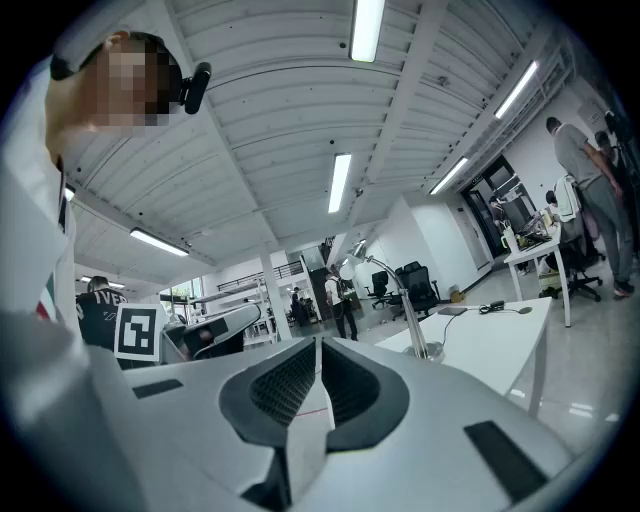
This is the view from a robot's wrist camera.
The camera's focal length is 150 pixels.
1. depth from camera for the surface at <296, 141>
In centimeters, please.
Somewhere near 160.4 cm.
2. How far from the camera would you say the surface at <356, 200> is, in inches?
Its depth is about 126.0 in.
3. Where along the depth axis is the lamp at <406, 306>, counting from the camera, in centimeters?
The camera is 45.2 cm from the lamp at <406, 306>.
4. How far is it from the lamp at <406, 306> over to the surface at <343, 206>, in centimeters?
I'd say 326.9 cm.
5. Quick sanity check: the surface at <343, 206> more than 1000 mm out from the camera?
yes
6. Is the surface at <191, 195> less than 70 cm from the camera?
no
